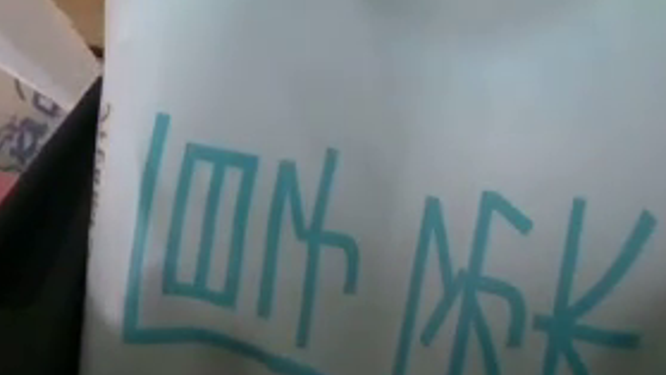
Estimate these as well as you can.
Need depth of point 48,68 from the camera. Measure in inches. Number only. 9.4
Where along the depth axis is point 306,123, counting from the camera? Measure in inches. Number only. 3.1
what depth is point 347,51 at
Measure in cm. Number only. 7.8
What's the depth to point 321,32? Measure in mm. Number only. 78
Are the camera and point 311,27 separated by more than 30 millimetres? yes
